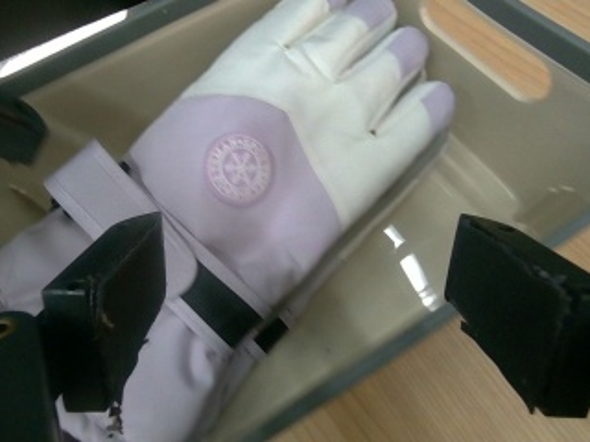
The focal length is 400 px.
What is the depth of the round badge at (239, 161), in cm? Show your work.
Real size ≈ 2.9 cm
Endpoints: (239, 135), (239, 205)
Apparent size = 205 - 135 = 70 px
Distance = focal length × real size / apparent size = 400 × 2.9 / 70 = 16.6 cm
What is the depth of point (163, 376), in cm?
14.1
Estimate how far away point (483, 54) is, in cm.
20.4
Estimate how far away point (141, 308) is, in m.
0.081
